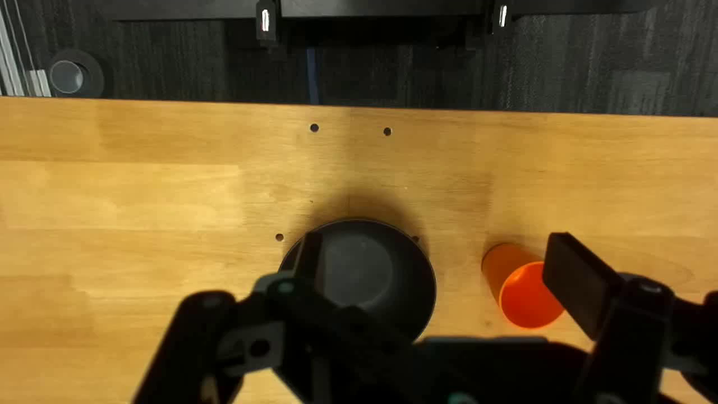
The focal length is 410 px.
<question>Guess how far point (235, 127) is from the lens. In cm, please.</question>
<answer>45.8 centimetres</answer>
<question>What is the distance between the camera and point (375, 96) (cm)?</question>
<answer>127.8 centimetres</answer>
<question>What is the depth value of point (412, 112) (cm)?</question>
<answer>46.2 centimetres</answer>
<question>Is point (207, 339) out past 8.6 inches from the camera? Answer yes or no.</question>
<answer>no</answer>
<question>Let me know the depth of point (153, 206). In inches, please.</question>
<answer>18.8 inches</answer>
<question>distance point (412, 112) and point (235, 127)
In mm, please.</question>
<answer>198 millimetres</answer>
